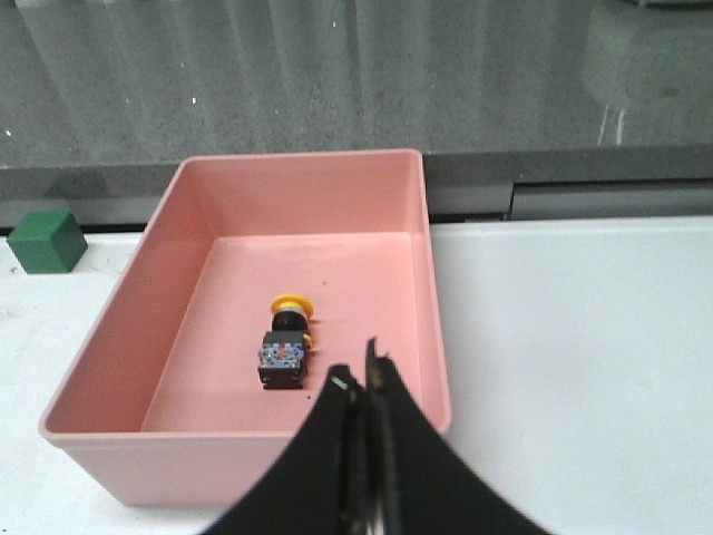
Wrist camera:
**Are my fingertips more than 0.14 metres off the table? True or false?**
true

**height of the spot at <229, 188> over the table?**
0.066 metres

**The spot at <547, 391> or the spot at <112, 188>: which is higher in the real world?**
the spot at <112, 188>

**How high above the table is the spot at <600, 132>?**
0.089 metres

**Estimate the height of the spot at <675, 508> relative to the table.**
0.000 metres

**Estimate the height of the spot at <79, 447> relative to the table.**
0.092 metres

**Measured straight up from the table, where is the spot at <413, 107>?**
0.092 metres

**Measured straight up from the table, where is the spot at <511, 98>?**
0.091 metres

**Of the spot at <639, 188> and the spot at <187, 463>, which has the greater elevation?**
the spot at <187, 463>

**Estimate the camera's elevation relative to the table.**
0.378 metres

